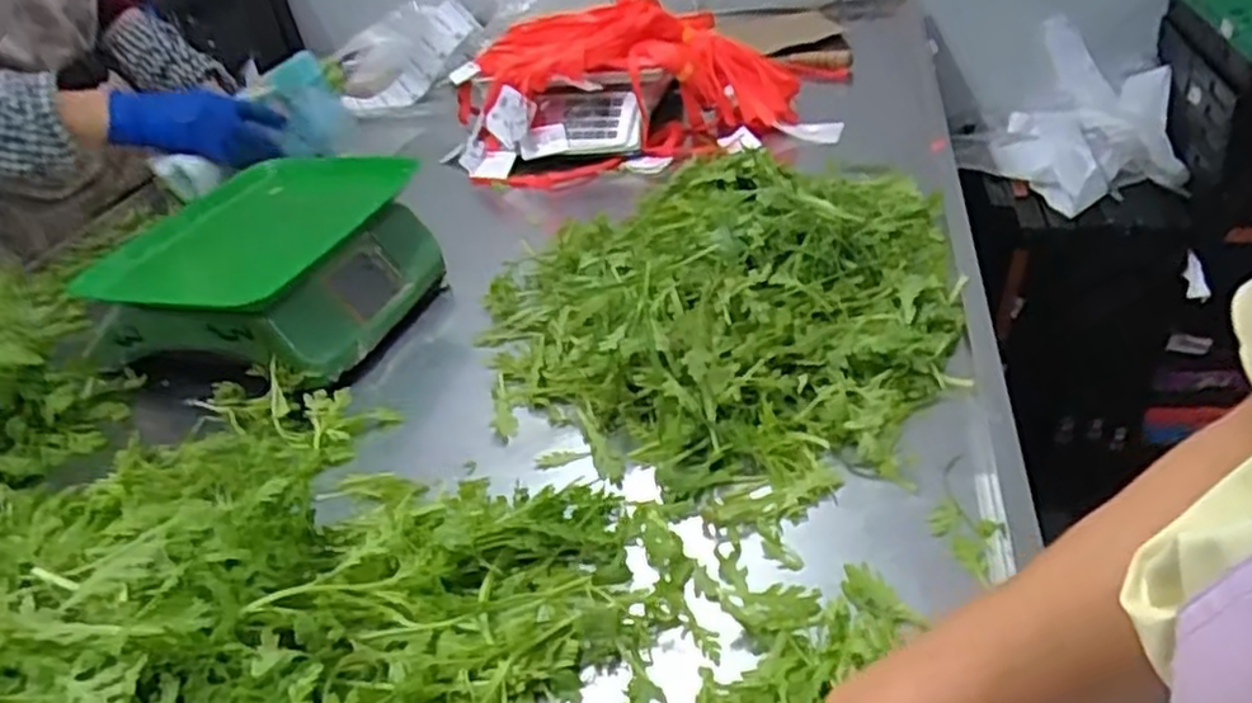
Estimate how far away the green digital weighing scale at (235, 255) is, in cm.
84.6
